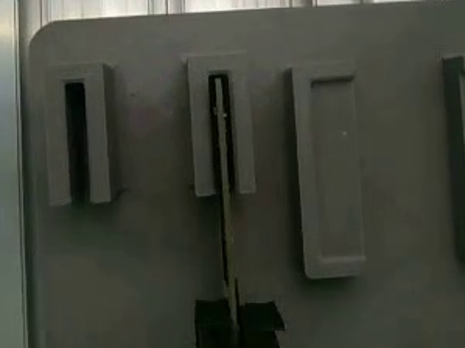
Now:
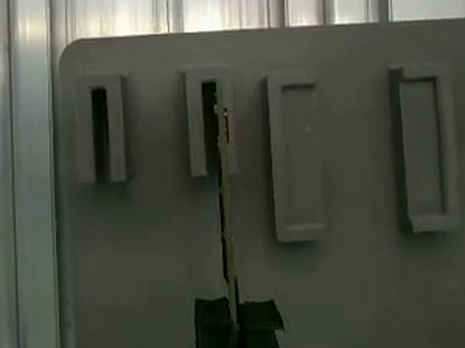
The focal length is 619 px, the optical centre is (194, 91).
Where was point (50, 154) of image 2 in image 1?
[18, 166]
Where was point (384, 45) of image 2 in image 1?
[440, 29]
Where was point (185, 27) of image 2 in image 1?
[188, 6]
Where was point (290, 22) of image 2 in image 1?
[317, 0]
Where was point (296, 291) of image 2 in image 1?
[328, 339]
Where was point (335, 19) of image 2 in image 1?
out of view
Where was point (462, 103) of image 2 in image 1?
out of view
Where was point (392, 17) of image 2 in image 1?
out of view
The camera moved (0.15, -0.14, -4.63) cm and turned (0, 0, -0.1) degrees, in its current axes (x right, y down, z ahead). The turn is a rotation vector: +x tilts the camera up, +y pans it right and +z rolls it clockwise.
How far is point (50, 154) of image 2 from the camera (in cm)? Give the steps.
Same point in image 1: (18, 166)
Lens distortion: small
With the camera's turn undone = (18, 166) rotated by (0, 0, 0.1) degrees = (18, 166)
Disparity in x = 18 - 50 = -32 px
Pixels from centre = 18 - 194 = -176 px
Depth = (focal length * move right - pixels from centre * move ahead) / disparity = (619 * 0.15 - (-176) * (-4.63)) / (-32) = (92.85 - 814.88) / (-32) = -722.03 / (-32) = 22.6 cm
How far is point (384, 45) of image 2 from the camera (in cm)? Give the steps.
Same point in image 1: (440, 29)
Lens distortion: small
With the camera's turn undone = (440, 29) rotated by (0, 0, 0.1) degrees = (440, 29)
Disparity in x = 440 - 384 = 56 px
Pixels from centre = 440 - 194 = 246 px
Depth = (focal length * move right - pixels from centre * move ahead) / disparity = (619 * 0.15 - 246 * (-4.63)) / 56 = (92.85 - (-1138.98)) / 56 = 1231.83 / 56 = 22.0 cm
